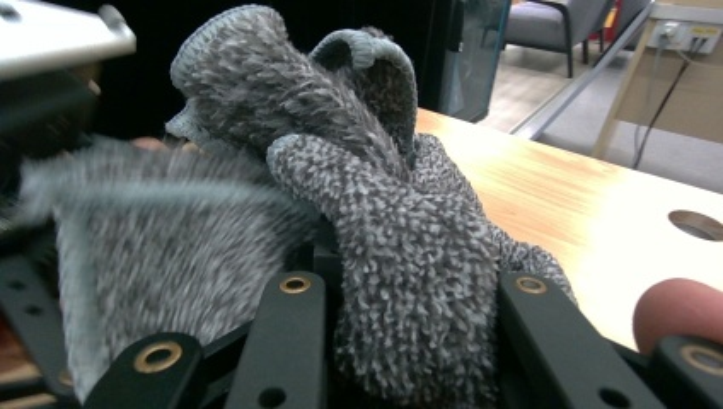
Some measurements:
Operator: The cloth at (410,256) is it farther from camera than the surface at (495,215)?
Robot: no
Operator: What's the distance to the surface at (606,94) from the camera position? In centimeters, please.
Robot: 235.5
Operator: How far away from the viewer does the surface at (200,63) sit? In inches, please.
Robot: 3.7
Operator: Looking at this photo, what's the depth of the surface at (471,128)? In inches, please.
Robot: 21.5
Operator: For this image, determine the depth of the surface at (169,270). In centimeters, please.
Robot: 9.2
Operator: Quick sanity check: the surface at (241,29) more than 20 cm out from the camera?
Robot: no
